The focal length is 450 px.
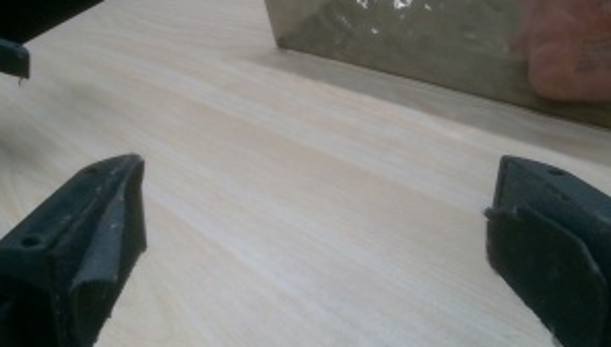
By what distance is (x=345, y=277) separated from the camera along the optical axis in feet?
0.662

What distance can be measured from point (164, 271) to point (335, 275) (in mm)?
86

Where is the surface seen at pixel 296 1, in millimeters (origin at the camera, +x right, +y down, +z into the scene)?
(-7, -121, 310)

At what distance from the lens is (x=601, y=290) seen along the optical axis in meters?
0.071

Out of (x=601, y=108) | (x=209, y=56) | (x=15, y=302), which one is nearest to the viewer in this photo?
(x=15, y=302)

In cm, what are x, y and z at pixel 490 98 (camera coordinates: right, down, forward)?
(10.6, -4.4, 26.3)

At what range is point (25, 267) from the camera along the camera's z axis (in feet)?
0.199

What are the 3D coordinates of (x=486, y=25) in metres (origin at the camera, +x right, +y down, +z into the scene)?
(0.092, -0.076, 0.233)

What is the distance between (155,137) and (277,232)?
13.2 cm

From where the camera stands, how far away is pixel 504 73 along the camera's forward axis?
246 mm

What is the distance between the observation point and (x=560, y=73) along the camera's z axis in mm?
227

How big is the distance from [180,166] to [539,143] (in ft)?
0.666

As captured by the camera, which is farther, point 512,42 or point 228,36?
point 228,36

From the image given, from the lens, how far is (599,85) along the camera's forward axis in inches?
8.64

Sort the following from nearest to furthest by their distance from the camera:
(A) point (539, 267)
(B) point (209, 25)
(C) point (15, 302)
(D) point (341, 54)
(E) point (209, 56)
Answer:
(C) point (15, 302)
(A) point (539, 267)
(D) point (341, 54)
(E) point (209, 56)
(B) point (209, 25)

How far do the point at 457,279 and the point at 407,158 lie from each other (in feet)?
0.249

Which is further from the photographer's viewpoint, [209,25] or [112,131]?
[209,25]

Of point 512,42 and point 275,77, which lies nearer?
point 512,42

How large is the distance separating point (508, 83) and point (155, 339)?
220mm

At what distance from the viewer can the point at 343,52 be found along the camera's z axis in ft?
1.033

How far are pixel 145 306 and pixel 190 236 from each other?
4.2cm

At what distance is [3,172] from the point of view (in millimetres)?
312

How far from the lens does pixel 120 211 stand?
0.267 ft
